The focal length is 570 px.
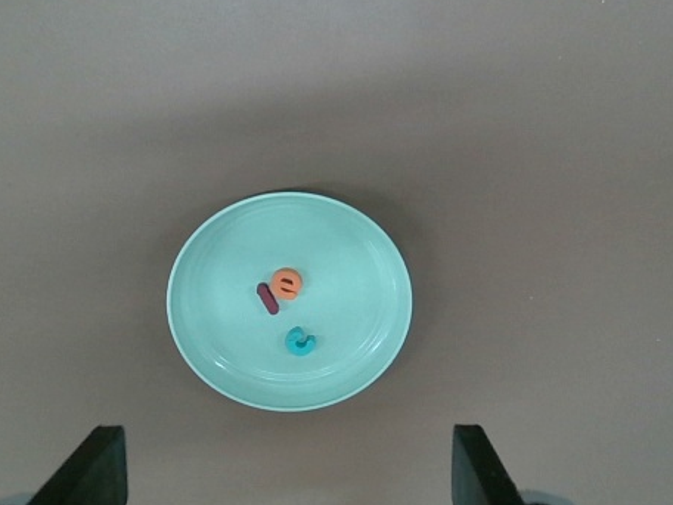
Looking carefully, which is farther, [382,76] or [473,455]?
[382,76]

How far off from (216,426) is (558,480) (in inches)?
13.58

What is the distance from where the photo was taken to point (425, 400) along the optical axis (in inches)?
21.21

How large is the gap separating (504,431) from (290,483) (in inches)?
8.36

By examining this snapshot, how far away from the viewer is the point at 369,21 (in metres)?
0.410

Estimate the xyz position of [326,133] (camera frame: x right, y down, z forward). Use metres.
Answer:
(-0.008, -0.092, 0.439)

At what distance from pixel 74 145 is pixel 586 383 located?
0.494 metres

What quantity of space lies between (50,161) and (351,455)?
1.227ft

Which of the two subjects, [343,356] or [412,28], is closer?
[412,28]

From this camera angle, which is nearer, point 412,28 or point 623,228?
point 412,28

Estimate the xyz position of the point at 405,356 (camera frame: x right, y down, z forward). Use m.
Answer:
(0.061, 0.093, 0.519)

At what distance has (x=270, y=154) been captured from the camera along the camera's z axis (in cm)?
44.2

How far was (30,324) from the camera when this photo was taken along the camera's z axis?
0.480 meters

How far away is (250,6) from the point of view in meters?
0.401

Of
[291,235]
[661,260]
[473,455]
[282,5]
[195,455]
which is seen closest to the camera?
[473,455]

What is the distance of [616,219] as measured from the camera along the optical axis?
0.483 m

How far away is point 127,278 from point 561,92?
378 millimetres

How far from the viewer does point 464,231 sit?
1.568 feet

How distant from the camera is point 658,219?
48.6 centimetres

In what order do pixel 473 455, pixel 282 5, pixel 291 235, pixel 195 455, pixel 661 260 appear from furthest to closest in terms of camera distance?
pixel 195 455
pixel 661 260
pixel 291 235
pixel 282 5
pixel 473 455

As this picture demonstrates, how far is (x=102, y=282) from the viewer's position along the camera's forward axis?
18.55 inches

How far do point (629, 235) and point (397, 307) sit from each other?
20.9 cm

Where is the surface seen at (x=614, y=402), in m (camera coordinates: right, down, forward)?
(0.265, 0.143, 0.555)
